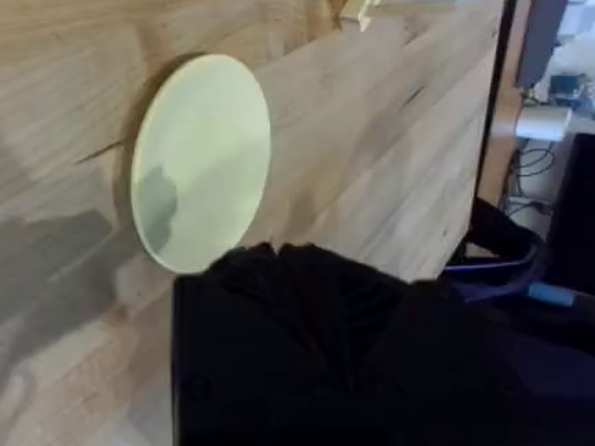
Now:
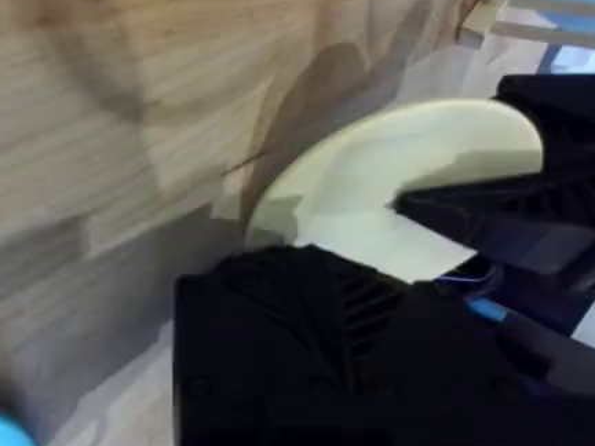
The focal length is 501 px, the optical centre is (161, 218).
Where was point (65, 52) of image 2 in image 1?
out of view
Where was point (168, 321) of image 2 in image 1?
[66, 288]
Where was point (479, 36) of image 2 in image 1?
[356, 21]
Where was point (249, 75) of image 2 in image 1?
[77, 81]
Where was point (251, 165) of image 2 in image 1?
[110, 153]
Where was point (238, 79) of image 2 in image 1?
[66, 86]
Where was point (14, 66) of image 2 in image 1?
out of view
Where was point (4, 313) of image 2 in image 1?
out of view
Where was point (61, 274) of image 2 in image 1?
out of view
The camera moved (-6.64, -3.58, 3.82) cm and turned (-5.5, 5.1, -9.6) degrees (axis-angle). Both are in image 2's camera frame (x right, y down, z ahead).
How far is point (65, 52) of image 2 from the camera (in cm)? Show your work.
Match in image 1: out of view, so can't triangulate
Estimated depth ≈ 9.9 cm
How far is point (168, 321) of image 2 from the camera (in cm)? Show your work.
Match in image 1: (66, 288)
Lens distortion: small
With the camera's turn undone = (66, 288) rotated by (5.5, -5.1, 9.6) degrees = (13, 220)
Shift in x = 13 - 168 = -155 px
Pixels from centre = 13 - 161 = -148 px
Depth = (focal length · move right - pixels from centre · move ahead) / shift = (501 · (-6.64) - (-148) · 3.82) / (-155) = (-3326.64 - (-565.36)) / (-155) = -2761.28 / (-155) = 17.8 cm
